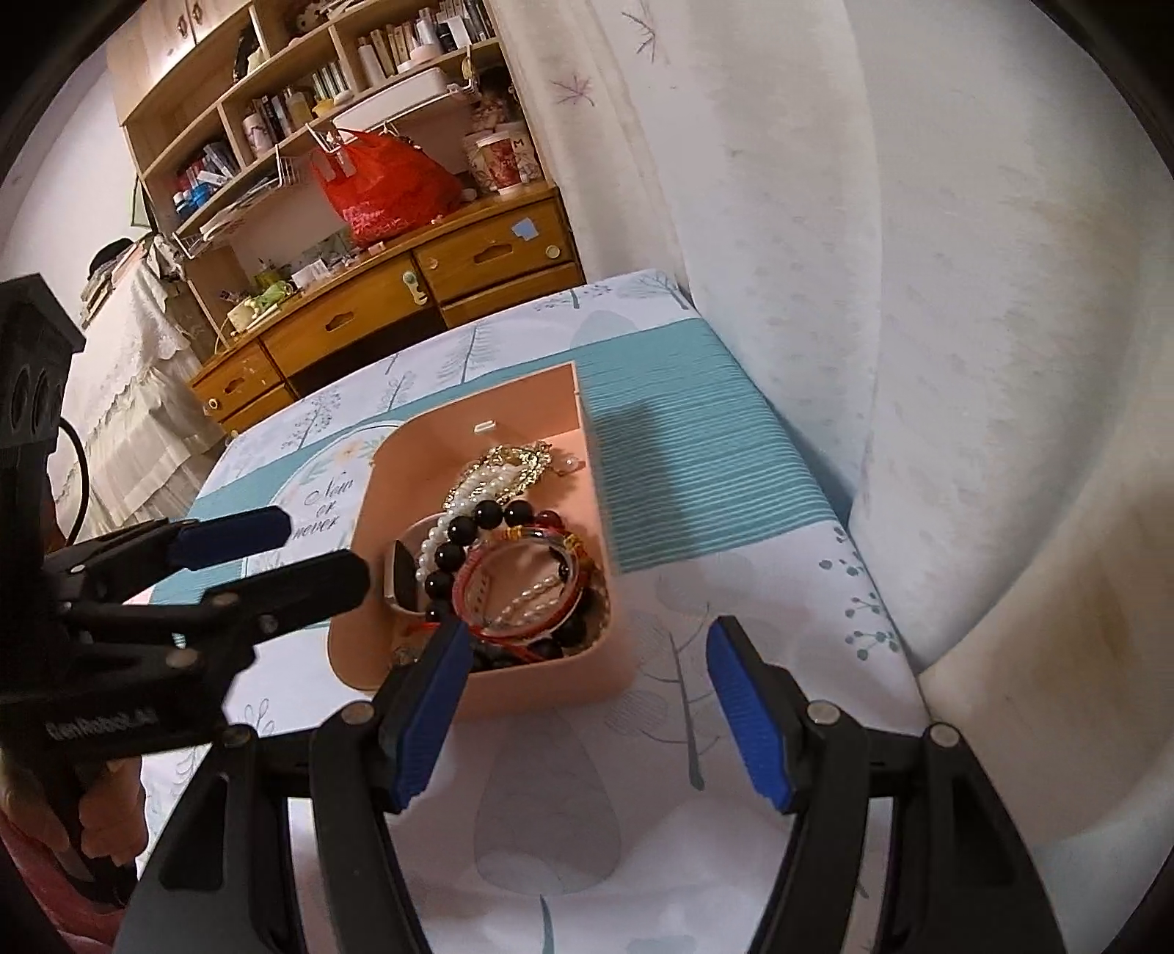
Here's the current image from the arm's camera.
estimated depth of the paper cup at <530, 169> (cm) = 95
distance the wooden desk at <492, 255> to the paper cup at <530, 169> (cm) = 36
